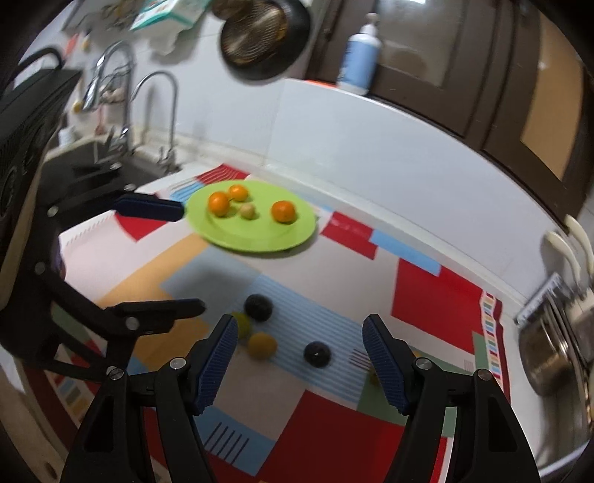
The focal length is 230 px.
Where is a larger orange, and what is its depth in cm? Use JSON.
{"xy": [219, 205], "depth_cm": 32.8}
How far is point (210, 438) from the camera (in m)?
0.13
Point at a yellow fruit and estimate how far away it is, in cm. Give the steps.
Position in the image: (263, 346)
Edges: (247, 346), (277, 346)
Span in pixels = 277 - 247 = 30 px
True span ~ 2.7 cm
Distance = focal length * true span / span in pixels = 230 * 2.7 / 30 = 20.7 cm
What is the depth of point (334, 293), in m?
0.29
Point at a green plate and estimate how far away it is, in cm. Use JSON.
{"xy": [258, 235], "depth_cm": 33.6}
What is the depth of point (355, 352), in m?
0.23
